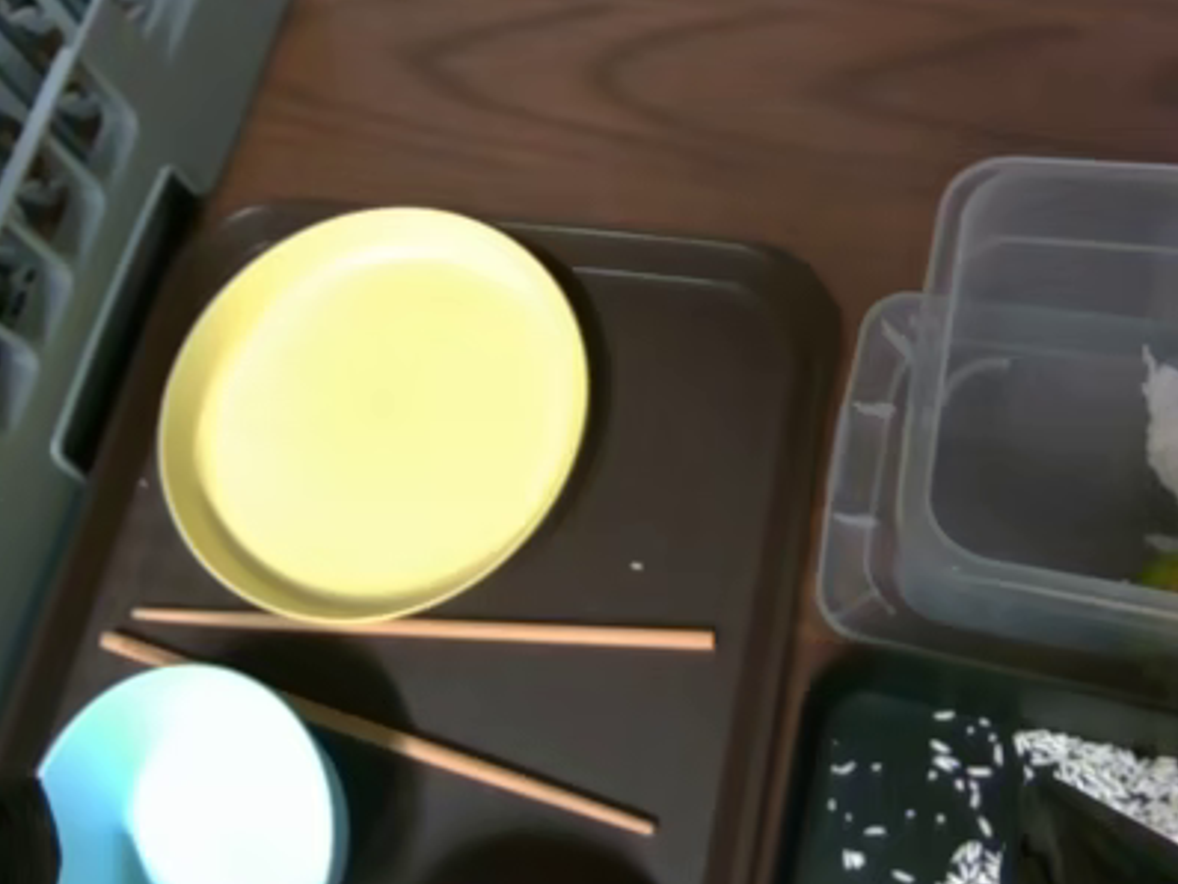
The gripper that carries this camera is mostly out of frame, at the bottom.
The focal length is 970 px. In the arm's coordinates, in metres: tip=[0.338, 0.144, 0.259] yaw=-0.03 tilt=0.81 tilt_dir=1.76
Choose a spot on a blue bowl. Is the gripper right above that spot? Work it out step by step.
Blue bowl: at (185, 763)
Going straight down, the gripper lands at: (684, 864)
Error right in the image ≈ -0.189 m
Error up in the image ≈ 0.034 m
Image right, in the arm's axes = (cos(yaw), sin(yaw)) = (cos(-0.03), sin(-0.03)) = (1.000, -0.030)
Image up, in the arm's axes = (-sin(yaw), cos(yaw)) = (0.030, 1.000)
Move = error right × image right + error up × image up = -0.189 × (1.000, -0.030) + 0.034 × (0.030, 1.000) = (-0.188, 0.040) m
New position = tip + move = (0.338, 0.144) + (-0.188, 0.040) = (0.150, 0.184) m
Length of the move = √((-0.188)² + 0.040²) = 0.192 m
Lined up (within 0.02 m)? 0.192 ≥ 0.02, so no
